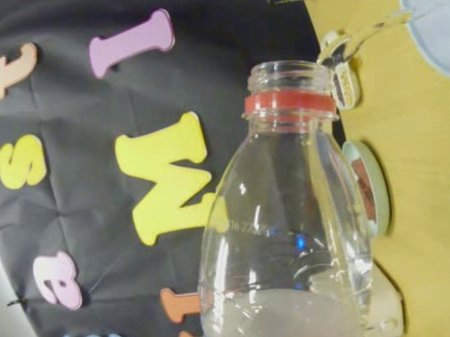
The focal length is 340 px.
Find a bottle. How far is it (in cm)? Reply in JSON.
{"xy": [288, 251], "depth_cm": 9.2}
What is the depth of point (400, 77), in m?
0.365
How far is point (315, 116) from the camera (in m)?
0.100
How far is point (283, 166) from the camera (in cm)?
9.6
